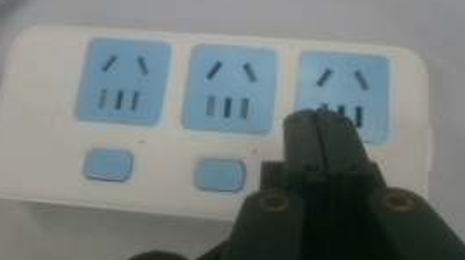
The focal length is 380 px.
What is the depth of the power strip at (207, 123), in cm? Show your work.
Real size ≈ 6.9 cm
Edge pixels: (201, 217), (213, 36)
Apparent size = √((213 − 201)² + (217 − 36)²) = 181 px
Depth = focal length × real size / apparent size = 380 × 6.9 / 181 = 14.5 cm
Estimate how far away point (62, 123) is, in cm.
14.4
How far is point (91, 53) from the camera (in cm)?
15.0
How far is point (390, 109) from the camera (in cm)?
14.0
